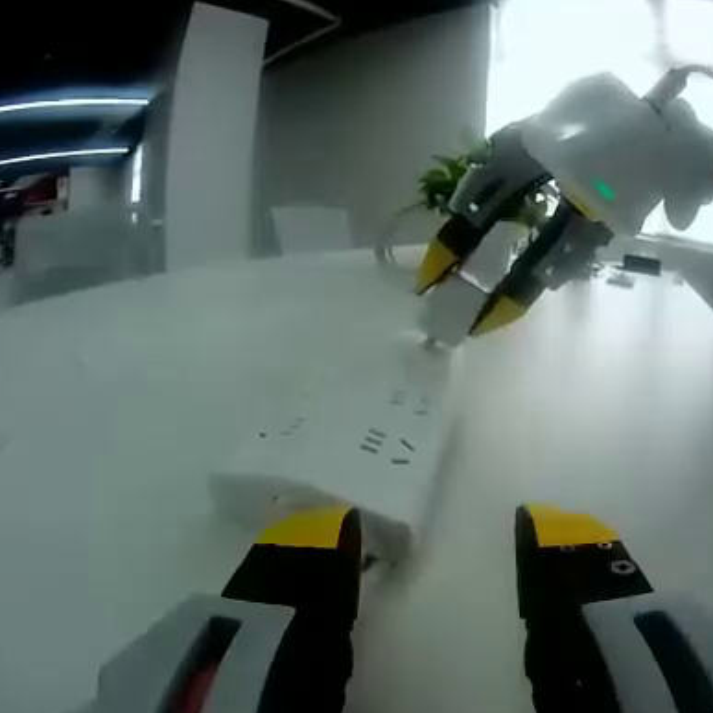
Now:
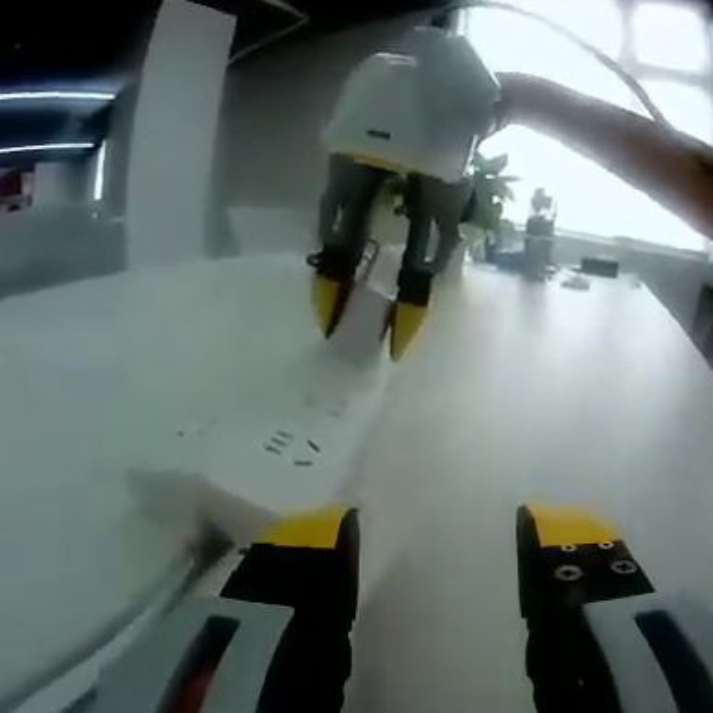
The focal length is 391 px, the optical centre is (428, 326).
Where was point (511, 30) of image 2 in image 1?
[544, 27]
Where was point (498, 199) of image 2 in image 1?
[542, 198]
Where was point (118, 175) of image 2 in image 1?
[156, 179]
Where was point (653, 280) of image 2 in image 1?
[694, 278]
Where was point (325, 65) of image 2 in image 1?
[360, 66]
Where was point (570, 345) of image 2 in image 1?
[618, 345]
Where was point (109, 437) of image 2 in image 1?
[167, 438]
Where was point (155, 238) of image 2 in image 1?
[196, 240]
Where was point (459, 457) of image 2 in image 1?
[519, 456]
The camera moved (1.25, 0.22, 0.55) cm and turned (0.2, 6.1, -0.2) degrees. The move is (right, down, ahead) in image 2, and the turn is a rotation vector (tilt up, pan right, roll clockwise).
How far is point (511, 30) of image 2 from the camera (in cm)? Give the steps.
Same point in image 1: (544, 27)
Lens distortion: too large to triangulate
Estimated depth ≈ 188.3 cm
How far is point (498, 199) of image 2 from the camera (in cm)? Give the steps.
Same point in image 1: (542, 198)
Lens distortion: too large to triangulate
Estimated depth ≈ 92.2 cm
